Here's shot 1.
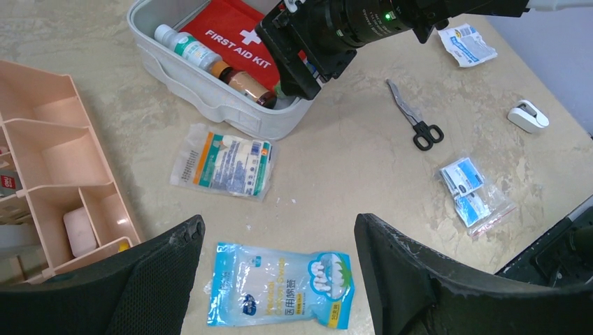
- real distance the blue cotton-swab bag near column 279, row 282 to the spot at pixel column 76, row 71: 0.408 meters.
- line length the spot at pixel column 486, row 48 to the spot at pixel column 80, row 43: 0.738 meters.
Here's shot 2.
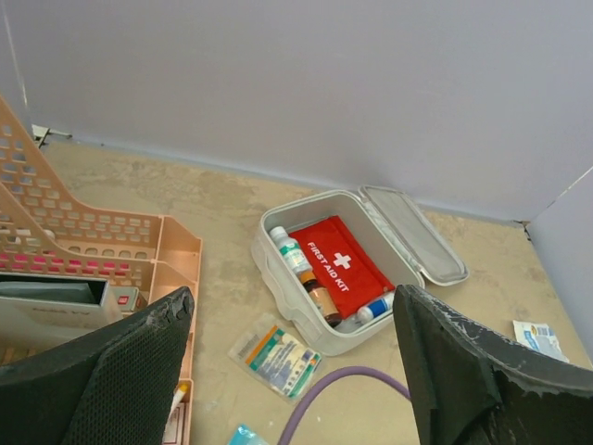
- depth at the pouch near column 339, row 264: 0.731 meters.
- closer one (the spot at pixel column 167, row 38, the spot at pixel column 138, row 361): The spot at pixel column 138, row 361.
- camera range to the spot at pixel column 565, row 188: 0.962 meters.
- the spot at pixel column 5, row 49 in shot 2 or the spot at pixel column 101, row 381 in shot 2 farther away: The spot at pixel column 5, row 49 in shot 2.
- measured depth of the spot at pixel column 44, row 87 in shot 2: 0.706 meters.
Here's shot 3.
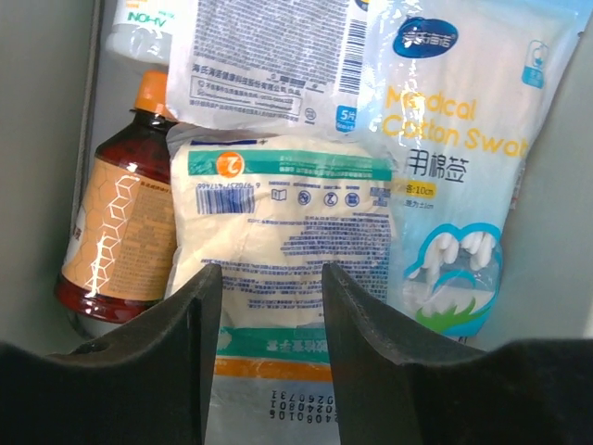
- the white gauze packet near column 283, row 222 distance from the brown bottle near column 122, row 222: 0.061 meters.
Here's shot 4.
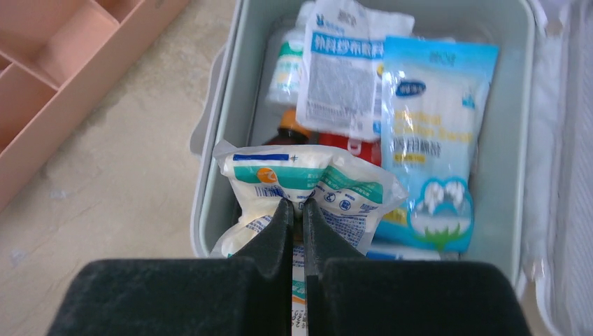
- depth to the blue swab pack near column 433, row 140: 0.246 meters.
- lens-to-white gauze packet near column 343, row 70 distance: 0.248 meters.
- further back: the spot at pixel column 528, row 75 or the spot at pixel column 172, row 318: The spot at pixel column 528, row 75.
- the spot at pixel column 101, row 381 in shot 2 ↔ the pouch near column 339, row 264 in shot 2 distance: 0.655 meters.
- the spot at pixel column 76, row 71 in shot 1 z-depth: 0.424 meters.
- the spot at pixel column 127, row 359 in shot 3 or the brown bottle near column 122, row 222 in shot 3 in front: The spot at pixel column 127, row 359 in shot 3.
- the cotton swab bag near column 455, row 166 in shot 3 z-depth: 0.169 meters.
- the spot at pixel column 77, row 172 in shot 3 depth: 0.168 meters.
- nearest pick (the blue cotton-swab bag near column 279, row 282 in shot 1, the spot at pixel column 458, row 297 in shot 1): The spot at pixel column 458, row 297 in shot 1.
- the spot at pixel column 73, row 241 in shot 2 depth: 0.623 meters.
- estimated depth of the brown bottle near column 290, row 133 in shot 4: 0.254 meters.
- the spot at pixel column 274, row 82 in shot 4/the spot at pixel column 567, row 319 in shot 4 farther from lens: The spot at pixel column 274, row 82 in shot 4.
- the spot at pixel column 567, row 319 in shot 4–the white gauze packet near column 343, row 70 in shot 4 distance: 0.225 meters.
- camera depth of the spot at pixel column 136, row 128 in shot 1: 0.412 meters.
